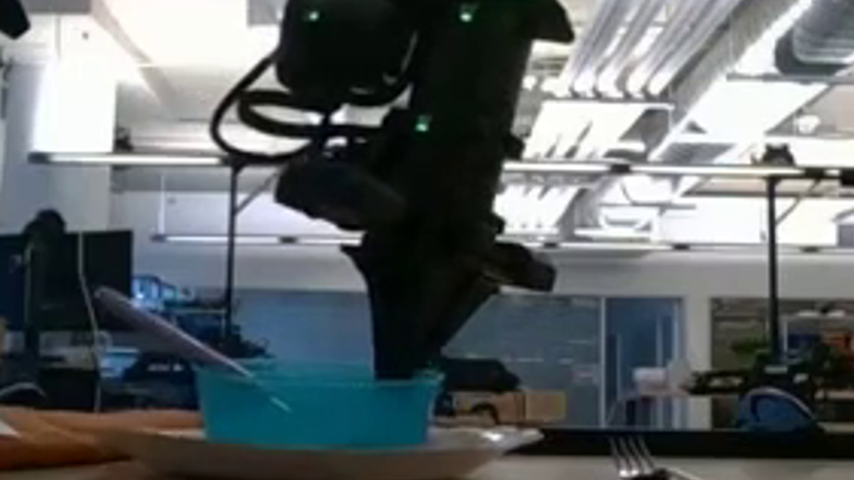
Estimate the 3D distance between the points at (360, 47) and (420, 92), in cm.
4.3
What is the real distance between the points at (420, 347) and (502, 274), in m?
0.089
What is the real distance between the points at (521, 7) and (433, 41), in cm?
4.8
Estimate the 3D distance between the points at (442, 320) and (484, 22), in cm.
15.2
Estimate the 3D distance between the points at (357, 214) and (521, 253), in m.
0.146
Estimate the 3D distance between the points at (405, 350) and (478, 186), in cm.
9.1
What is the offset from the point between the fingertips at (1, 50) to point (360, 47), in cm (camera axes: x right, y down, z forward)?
16.3, -1.8, 6.3
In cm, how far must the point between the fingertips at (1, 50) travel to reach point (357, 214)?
18.4
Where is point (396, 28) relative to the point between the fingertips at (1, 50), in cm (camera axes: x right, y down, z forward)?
18.2, -2.8, 6.5
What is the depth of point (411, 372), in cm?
51.8
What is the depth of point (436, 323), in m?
0.516
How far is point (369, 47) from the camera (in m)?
0.519
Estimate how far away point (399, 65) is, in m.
0.530
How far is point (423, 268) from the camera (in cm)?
49.0
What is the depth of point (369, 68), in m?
0.526
